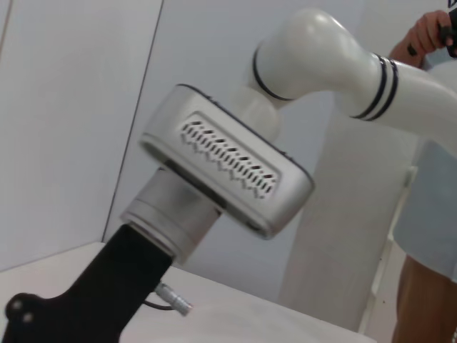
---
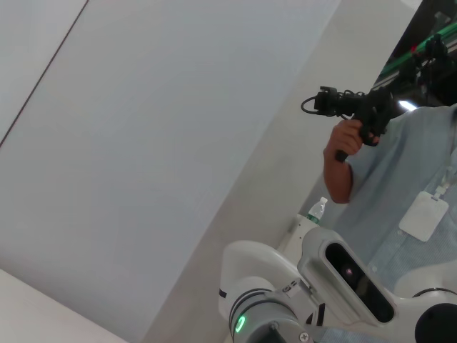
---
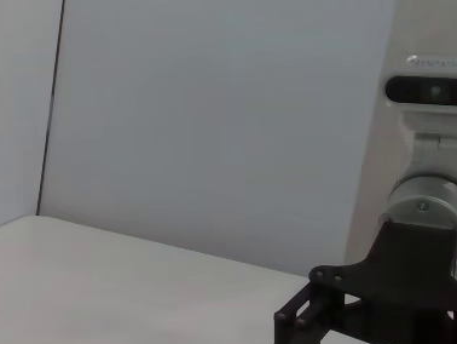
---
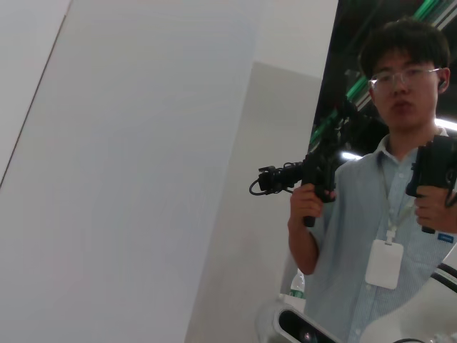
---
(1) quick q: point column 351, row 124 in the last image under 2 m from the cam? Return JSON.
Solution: {"value": true}
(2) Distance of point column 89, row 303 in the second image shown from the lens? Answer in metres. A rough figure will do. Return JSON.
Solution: {"value_m": 0.77}
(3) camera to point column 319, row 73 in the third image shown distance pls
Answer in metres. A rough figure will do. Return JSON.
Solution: {"value_m": 0.85}
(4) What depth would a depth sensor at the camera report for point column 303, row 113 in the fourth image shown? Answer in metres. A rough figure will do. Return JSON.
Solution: {"value_m": 1.87}
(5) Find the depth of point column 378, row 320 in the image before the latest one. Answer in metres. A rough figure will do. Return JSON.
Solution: {"value_m": 0.40}
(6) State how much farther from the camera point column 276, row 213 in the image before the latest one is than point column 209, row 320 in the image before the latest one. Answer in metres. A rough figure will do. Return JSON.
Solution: {"value_m": 0.19}
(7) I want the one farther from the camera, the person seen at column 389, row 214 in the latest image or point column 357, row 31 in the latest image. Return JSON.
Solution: {"value": "point column 357, row 31 in the latest image"}
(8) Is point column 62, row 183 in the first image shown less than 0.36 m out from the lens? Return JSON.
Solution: {"value": false}
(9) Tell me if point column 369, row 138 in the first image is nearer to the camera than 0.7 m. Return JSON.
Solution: {"value": false}
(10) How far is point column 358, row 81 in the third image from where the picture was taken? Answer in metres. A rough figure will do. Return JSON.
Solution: {"value_m": 0.85}
